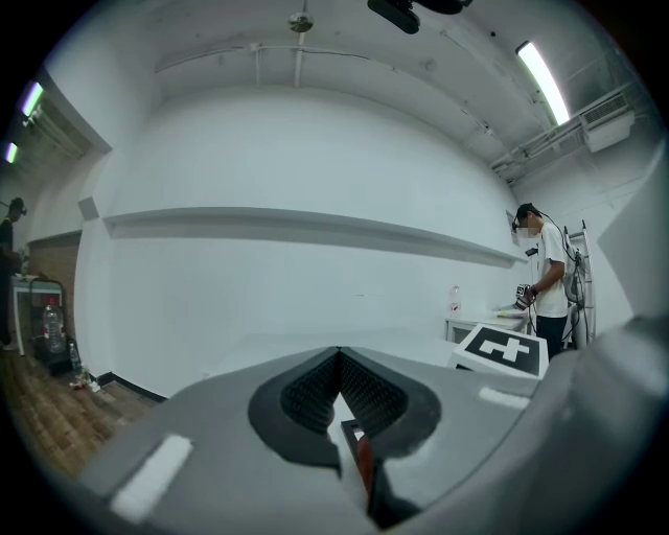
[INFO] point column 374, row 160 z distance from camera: 1042 millimeters
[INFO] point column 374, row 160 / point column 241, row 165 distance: 933 millimeters
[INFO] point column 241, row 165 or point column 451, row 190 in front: point column 241, row 165
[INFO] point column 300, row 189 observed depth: 876 millimeters
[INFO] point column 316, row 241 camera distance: 1009 millimeters
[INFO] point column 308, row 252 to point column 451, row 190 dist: 1442 millimeters
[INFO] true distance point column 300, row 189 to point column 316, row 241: 340 millimeters
